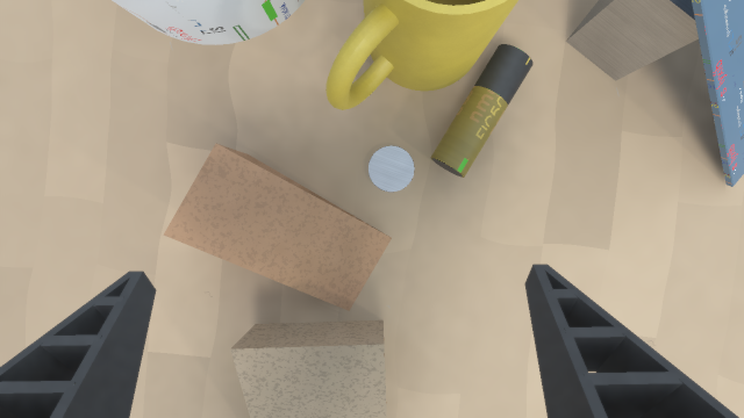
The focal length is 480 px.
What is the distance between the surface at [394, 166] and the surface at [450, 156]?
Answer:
34mm.
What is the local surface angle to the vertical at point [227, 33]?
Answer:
2 deg.
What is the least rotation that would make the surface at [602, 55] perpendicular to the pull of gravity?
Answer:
90 deg.
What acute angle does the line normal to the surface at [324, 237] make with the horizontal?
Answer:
60 deg.
